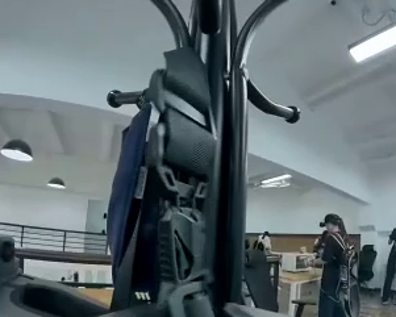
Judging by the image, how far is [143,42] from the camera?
208.5cm

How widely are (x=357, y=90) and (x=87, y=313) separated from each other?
3765 millimetres

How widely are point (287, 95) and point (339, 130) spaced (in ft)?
4.90

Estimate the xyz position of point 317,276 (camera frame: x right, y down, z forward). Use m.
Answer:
(1.717, 1.575, 2.197)

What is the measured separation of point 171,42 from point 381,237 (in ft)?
18.00

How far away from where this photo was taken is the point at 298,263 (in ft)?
7.58

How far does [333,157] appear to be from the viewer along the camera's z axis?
3259mm

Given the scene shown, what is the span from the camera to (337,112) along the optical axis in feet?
10.29

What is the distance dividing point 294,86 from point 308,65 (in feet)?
1.42

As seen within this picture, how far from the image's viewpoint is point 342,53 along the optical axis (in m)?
2.27

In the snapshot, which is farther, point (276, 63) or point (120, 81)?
point (276, 63)

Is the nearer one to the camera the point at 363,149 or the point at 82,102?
the point at 82,102

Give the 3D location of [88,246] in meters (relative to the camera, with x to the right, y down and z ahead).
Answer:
(-3.518, 2.637, 5.404)

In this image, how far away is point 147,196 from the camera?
10.2cm

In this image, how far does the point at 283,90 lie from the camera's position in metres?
2.98

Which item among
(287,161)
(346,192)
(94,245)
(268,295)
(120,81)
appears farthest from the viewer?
(94,245)

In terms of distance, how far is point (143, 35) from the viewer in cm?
211.9
